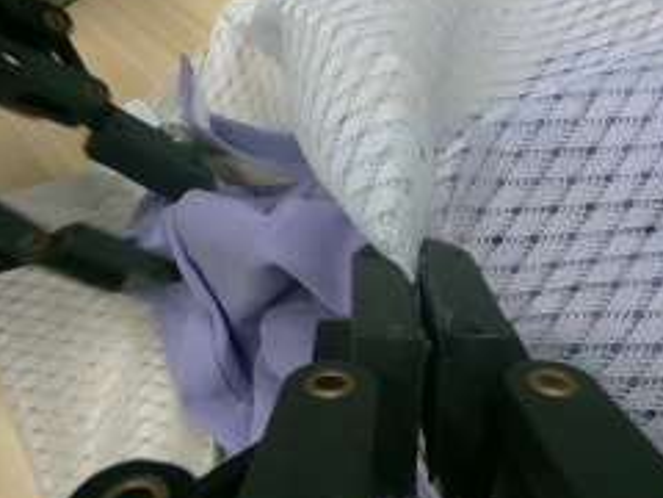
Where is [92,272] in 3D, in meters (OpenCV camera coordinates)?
(-0.070, 0.007, 0.180)

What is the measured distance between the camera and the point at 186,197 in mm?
199

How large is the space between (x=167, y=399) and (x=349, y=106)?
133mm

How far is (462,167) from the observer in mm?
152

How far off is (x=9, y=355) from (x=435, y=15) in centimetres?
18.9

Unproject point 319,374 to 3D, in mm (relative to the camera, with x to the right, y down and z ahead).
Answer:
(-1, 15, 71)

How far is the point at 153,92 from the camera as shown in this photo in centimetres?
25.8

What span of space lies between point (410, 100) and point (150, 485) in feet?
0.252

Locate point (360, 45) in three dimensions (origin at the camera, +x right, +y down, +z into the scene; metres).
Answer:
(0.006, -0.039, 0.116)

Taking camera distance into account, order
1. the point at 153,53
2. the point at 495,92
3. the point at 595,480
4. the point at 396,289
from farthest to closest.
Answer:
the point at 153,53 → the point at 495,92 → the point at 396,289 → the point at 595,480

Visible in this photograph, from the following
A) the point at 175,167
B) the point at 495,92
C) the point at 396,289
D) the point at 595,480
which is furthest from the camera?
the point at 175,167

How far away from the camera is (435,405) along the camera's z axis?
7.6 cm

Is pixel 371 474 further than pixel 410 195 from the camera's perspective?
No

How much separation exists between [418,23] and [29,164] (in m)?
0.198

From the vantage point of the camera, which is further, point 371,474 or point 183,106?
point 183,106

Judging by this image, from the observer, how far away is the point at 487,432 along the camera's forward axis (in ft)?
0.243

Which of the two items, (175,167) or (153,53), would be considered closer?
(175,167)

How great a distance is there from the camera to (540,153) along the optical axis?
0.149m

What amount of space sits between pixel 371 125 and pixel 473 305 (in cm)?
4.0

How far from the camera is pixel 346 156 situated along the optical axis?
109 millimetres

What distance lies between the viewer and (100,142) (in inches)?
7.60

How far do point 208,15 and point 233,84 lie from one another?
0.167 feet

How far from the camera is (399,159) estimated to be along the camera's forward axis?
0.328ft
